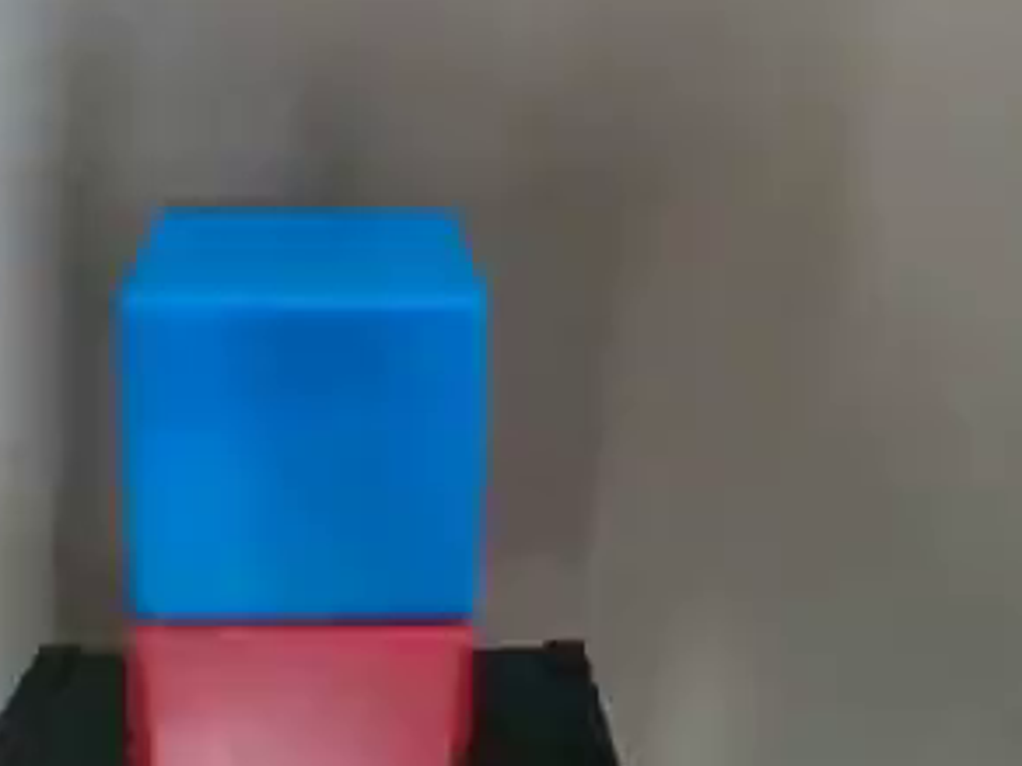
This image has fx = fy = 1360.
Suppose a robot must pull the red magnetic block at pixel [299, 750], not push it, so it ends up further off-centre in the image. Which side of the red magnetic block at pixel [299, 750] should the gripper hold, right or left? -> Left.
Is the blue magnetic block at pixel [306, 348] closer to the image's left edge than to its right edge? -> Yes.
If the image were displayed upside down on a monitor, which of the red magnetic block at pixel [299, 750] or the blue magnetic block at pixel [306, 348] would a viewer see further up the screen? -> The red magnetic block.
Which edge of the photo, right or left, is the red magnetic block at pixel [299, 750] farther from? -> Right.
